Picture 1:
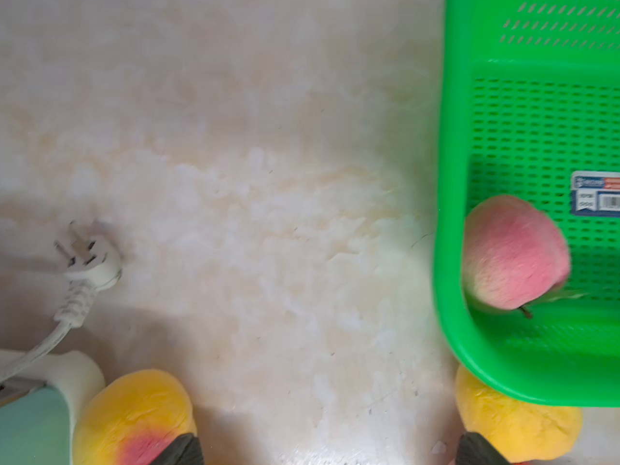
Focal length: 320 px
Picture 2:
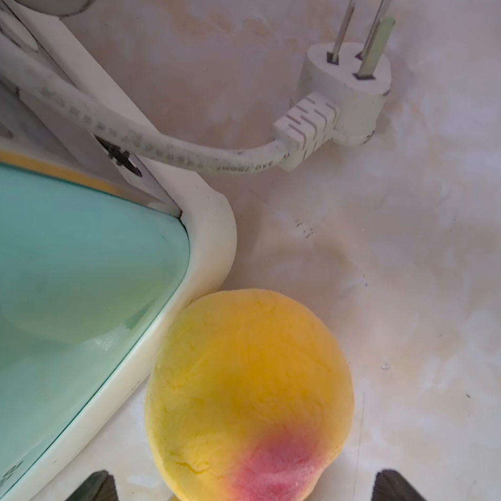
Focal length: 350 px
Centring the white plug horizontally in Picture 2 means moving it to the left.
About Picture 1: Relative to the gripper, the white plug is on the left.
